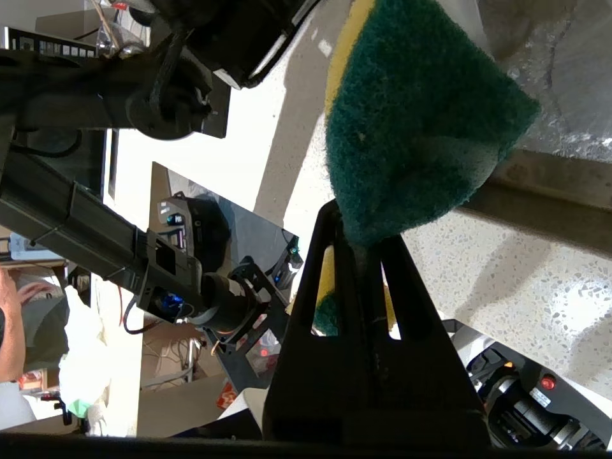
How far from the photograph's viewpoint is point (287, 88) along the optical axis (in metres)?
0.597

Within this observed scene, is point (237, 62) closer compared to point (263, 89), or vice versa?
point (237, 62)

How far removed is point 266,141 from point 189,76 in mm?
307

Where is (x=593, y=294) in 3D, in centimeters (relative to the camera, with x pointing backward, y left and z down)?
(-29.5, -21.2, 4.8)

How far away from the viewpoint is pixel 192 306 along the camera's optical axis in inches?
23.88

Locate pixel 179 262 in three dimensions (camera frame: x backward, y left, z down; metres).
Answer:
(-0.596, 0.183, 0.048)

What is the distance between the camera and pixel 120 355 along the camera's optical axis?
1.460m

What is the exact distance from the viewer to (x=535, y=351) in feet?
1.086

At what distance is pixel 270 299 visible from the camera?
2.274 ft

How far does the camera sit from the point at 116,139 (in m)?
1.336

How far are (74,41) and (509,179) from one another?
3.872 feet

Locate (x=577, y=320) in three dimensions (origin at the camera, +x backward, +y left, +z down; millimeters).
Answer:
(-304, -206, 69)

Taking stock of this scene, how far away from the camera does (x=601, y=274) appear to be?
0.291 m

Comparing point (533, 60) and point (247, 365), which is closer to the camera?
point (533, 60)

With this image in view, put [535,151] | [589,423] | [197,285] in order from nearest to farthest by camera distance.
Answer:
[535,151] < [197,285] < [589,423]

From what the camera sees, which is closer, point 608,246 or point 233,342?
point 608,246

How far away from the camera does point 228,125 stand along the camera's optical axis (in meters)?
0.748

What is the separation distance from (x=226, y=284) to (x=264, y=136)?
24.2cm

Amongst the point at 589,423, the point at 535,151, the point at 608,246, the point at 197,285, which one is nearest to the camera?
the point at 608,246

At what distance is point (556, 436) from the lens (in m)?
0.910

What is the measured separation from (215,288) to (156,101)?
36.7 centimetres

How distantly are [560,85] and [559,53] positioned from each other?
3.9 centimetres

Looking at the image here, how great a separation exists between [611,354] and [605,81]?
1.082 feet
